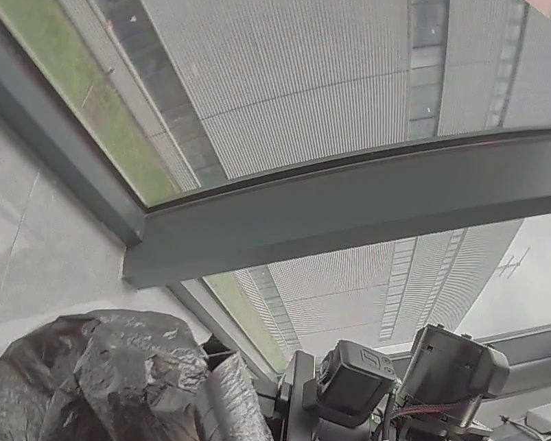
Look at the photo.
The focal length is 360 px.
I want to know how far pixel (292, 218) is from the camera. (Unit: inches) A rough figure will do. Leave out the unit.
25
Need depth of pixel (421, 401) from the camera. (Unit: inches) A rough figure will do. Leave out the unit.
8
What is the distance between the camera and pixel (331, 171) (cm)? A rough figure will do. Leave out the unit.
69
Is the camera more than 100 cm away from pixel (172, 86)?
nope
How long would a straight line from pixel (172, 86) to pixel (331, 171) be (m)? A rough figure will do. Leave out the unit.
0.32
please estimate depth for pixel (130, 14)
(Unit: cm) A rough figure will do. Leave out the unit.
45
